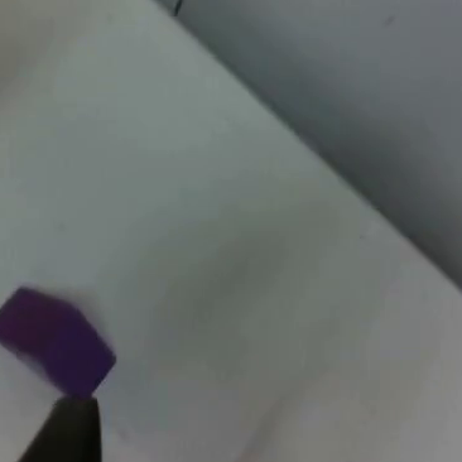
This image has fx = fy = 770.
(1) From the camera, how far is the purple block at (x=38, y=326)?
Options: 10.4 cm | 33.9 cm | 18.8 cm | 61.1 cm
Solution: 33.9 cm
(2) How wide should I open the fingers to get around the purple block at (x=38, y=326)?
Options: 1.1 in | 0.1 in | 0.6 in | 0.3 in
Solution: 1.1 in
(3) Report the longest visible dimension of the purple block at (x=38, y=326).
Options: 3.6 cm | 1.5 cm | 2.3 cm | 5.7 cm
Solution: 5.7 cm
